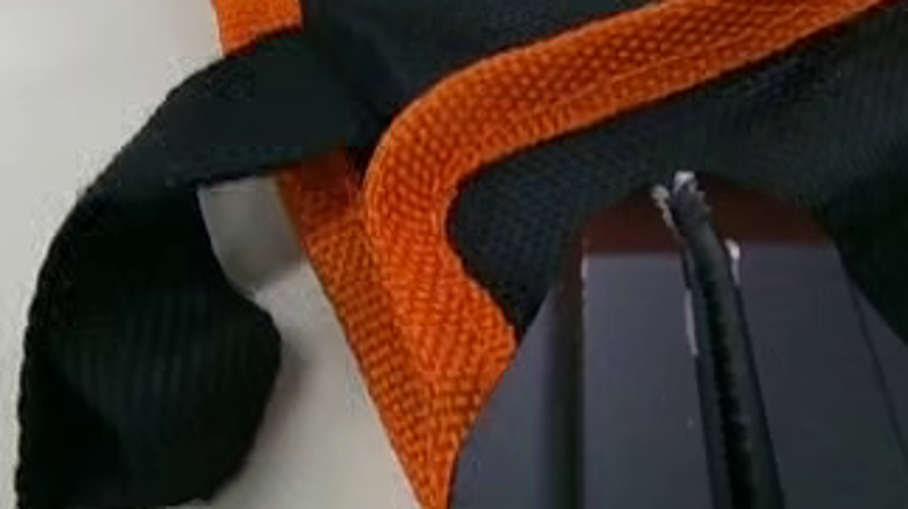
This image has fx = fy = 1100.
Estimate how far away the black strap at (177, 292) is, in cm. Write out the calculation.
Physical size ≈ 2.3 cm
Edge pixels: (51, 242), (276, 332)
Size in the image = √((276 − 51)² + (332 − 242)²) = 242 px
Depth = focal length × physical size ÷ size in the image = 1100 × 2.3 ÷ 242 = 10.5 cm
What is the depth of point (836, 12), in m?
0.11
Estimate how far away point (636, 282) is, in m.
0.07
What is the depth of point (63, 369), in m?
0.10
